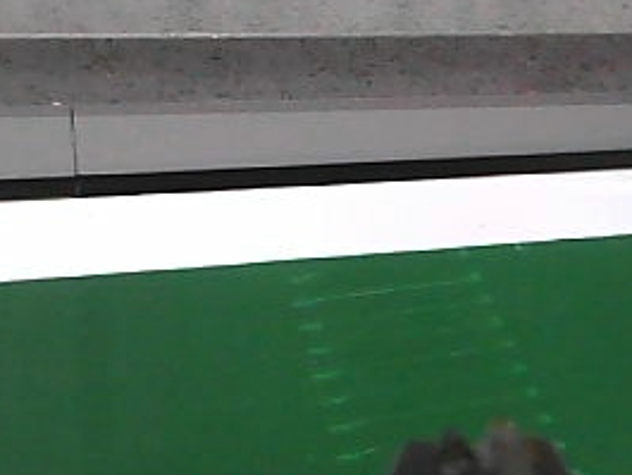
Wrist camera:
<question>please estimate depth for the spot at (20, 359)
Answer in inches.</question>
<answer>17.5 inches</answer>
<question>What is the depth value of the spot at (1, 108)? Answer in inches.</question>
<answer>25.1 inches</answer>
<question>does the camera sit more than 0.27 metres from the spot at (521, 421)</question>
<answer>yes</answer>
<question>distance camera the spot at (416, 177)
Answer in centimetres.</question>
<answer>71.0 centimetres</answer>
